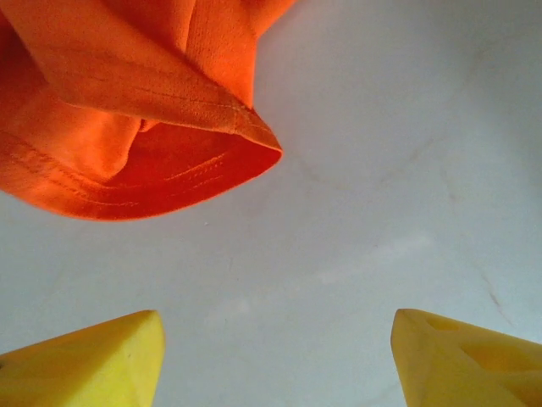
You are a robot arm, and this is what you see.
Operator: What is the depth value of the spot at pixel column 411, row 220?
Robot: Roughly 19.1 centimetres from the viewpoint.
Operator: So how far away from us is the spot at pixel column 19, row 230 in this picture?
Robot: Around 18.0 centimetres.
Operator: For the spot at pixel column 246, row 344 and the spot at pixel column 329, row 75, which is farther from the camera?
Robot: Farther: the spot at pixel column 246, row 344
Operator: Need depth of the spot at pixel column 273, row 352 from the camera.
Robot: It's 20.6 centimetres away.
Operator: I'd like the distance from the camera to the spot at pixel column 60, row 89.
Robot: The depth is 11.1 centimetres.
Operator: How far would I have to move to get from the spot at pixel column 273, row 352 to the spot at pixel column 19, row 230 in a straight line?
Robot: That's roughly 16.1 centimetres.
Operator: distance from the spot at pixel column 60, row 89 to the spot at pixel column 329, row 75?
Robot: Looks like 12.1 centimetres.
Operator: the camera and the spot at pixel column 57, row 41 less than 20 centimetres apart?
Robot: Yes.
